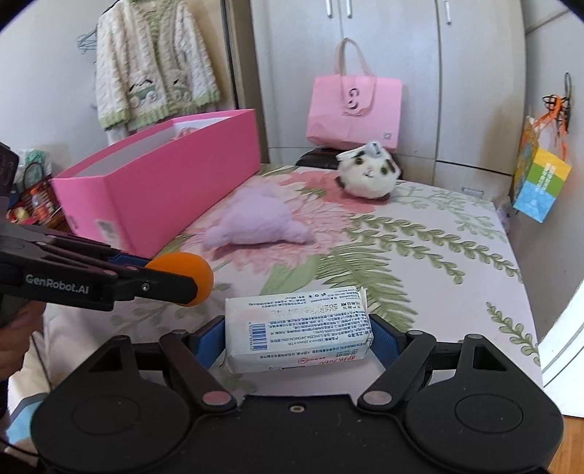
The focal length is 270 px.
**Tell me the distance between the tissue pack at (x=298, y=328) and the ball at (x=204, y=278). Give it in cm. Format: JSON**
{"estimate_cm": 9.1}

**What's the distance from my viewpoint to the tissue pack at (x=298, y=328), in cm? Format: JSON**
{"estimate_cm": 12.4}

**What's the camera depth reading for the spot at pixel (x=438, y=193), in cm? Format: JSON**
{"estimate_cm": 35.6}

